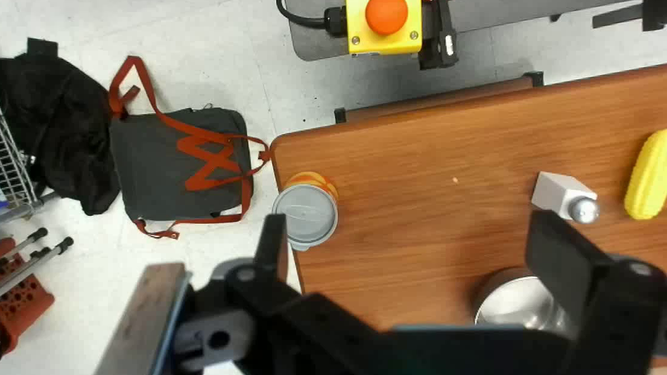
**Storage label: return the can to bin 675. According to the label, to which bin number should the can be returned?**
Bin 675

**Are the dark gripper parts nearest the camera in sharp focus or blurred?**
Somewhat blurred

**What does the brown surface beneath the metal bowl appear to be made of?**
It appears to be made of wood or a wood-effect laminate.

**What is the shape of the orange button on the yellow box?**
Round

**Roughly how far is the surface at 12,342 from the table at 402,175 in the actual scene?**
Looks like 4.4 feet.

